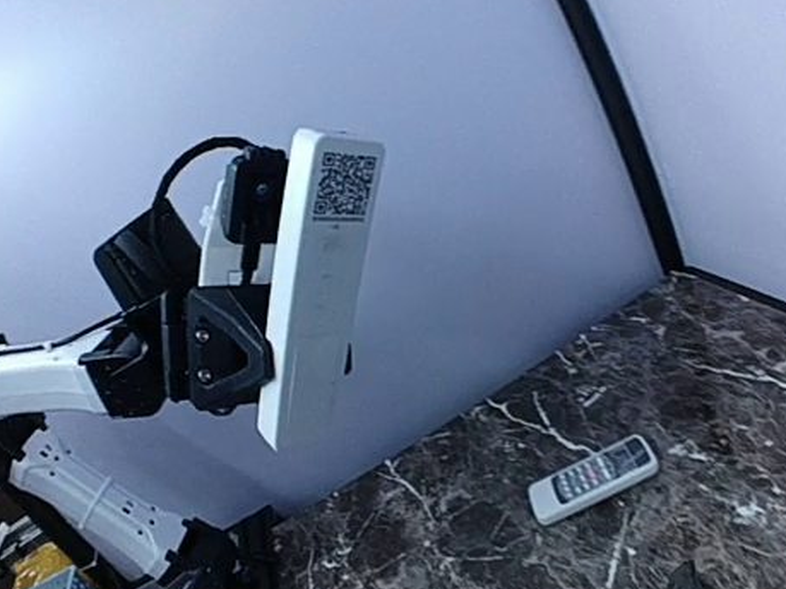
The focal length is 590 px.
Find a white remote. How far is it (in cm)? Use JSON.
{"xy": [620, 466], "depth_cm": 55.8}
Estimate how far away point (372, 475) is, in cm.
76.6
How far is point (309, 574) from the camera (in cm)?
64.8
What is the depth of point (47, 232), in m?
0.598
